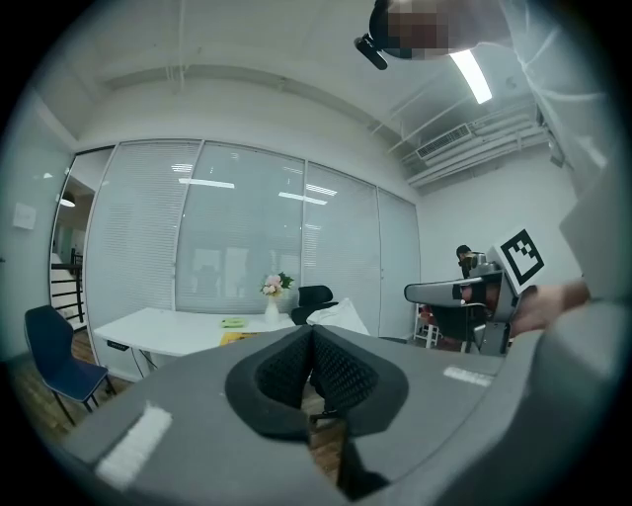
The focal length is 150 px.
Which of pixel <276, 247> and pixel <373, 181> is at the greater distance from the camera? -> The more distant is pixel <373, 181>.
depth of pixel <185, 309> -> That's 0.92 m.
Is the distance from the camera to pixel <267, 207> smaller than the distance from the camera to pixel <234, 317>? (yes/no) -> No
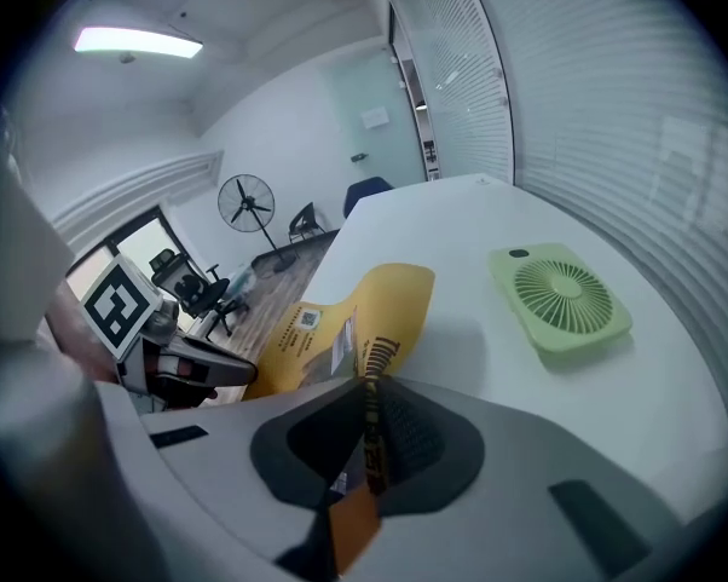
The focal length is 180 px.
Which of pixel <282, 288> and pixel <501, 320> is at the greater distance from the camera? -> The more distant is pixel <282, 288>.
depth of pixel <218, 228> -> That's 2.88 m.
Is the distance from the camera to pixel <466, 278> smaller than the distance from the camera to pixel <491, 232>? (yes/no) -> Yes
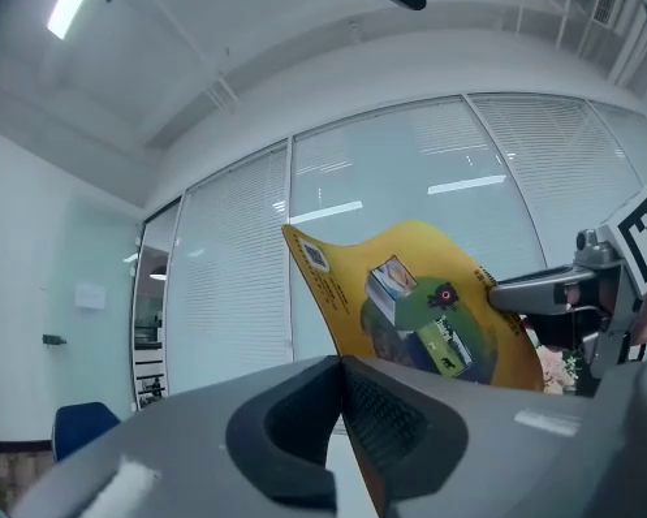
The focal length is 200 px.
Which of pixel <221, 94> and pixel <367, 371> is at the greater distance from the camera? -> The more distant is pixel <221, 94>.
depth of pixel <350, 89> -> That's 1.10 m.
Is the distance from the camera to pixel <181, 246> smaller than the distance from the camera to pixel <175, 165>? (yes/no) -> Yes
